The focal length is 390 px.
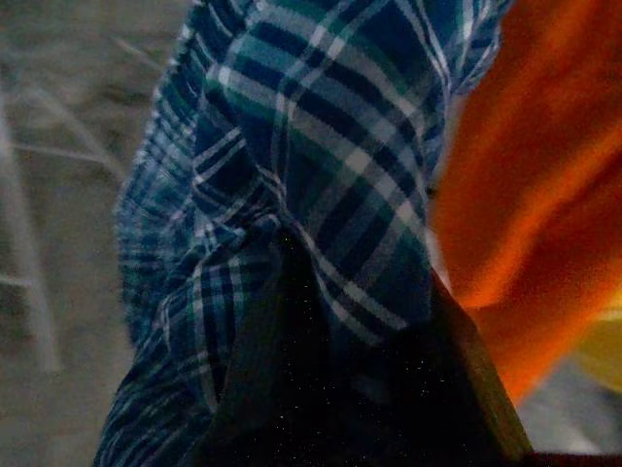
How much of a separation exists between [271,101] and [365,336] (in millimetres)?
42

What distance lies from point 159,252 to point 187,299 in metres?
0.067

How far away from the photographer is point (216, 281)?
101mm

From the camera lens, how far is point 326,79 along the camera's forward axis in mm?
62

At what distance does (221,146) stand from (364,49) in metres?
0.053

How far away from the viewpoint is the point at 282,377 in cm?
5.7

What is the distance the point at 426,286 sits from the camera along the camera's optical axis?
0.200 feet

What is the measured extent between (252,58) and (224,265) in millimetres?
53

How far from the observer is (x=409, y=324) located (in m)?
0.060

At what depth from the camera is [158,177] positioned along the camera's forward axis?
0.164 m

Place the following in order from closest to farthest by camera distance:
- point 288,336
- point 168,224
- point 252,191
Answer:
point 288,336, point 252,191, point 168,224

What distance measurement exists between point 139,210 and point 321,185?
0.430 ft

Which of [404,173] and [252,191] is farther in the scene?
[252,191]

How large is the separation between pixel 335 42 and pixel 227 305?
0.064m

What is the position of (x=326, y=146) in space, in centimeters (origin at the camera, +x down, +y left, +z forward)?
(-1.3, -0.2, 6.1)

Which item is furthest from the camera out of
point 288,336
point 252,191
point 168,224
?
point 168,224

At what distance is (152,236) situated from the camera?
165mm

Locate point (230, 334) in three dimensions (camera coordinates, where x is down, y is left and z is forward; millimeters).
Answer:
(25, 19, 93)

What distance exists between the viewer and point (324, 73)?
6.3cm

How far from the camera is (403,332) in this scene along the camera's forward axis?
0.060 meters

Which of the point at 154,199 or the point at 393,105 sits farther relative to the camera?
the point at 154,199

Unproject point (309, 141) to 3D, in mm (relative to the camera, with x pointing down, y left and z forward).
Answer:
(-14, 0, 62)

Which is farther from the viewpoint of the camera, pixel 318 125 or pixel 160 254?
pixel 160 254
